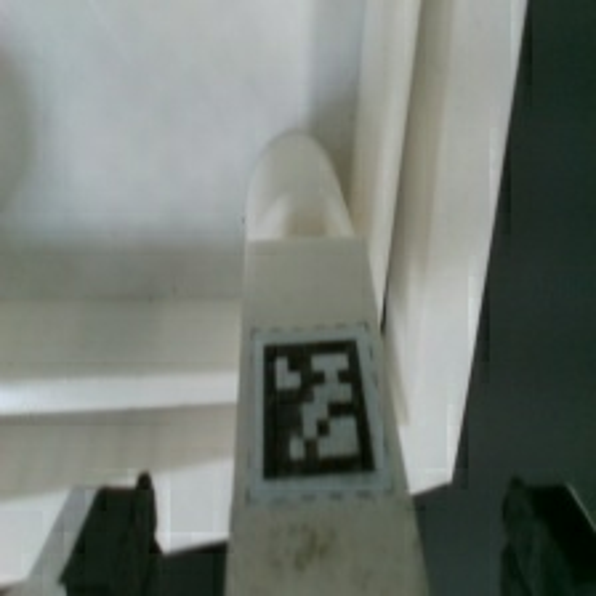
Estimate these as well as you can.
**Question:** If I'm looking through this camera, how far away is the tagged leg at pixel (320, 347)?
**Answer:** 8.8 cm

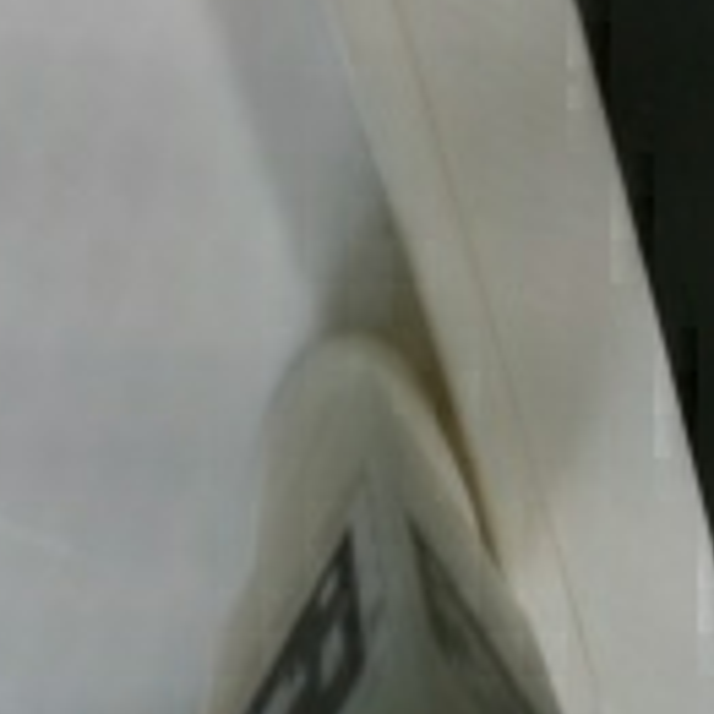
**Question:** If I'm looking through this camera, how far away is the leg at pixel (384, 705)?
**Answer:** 6.7 cm

